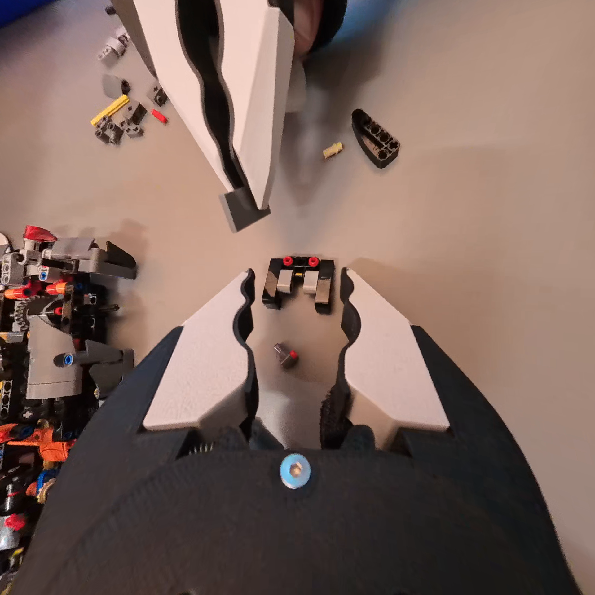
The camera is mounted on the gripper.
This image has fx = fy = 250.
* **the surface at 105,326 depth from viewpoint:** 0.19 metres
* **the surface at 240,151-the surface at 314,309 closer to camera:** the surface at 240,151
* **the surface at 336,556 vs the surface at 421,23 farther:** the surface at 421,23
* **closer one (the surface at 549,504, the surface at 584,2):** the surface at 549,504
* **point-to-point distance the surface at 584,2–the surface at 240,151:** 0.22 metres
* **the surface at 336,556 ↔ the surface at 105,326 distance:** 0.21 metres
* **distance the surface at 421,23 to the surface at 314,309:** 0.20 metres
